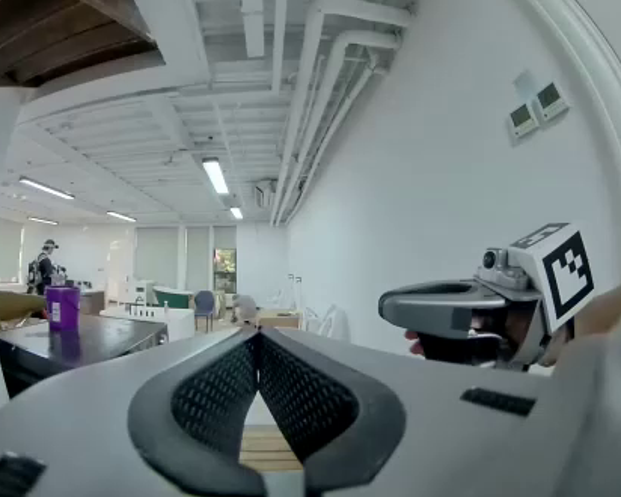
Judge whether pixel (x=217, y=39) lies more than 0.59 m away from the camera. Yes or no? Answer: yes
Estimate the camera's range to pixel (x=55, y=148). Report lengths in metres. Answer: Its depth is about 1.407 m.
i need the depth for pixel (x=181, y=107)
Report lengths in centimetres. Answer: I'd say 162.5 cm.
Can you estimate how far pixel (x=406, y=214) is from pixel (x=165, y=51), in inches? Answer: approx 66.4 in
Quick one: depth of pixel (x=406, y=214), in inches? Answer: Its depth is about 49.1 in.
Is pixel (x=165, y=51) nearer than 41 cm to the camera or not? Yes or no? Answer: no
